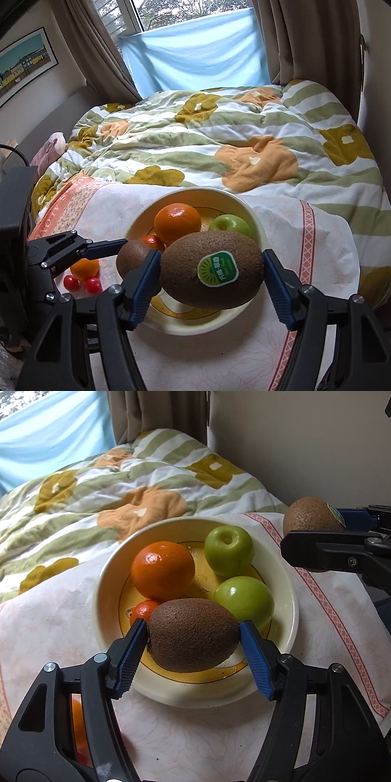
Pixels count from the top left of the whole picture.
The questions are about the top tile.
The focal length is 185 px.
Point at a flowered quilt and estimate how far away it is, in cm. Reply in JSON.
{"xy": [210, 144], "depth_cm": 67.2}
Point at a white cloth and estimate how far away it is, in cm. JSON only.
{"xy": [315, 241], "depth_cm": 20.6}
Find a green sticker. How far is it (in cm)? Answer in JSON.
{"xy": [213, 271], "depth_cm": 9.0}
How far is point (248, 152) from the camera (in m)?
0.614
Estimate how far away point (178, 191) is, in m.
0.272
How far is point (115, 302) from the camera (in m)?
0.065
